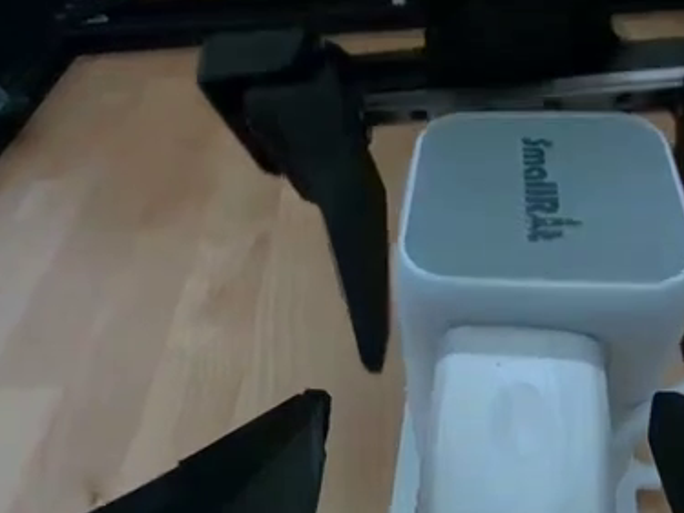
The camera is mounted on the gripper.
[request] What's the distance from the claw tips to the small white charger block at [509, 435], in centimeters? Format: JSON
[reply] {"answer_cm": 0.8}
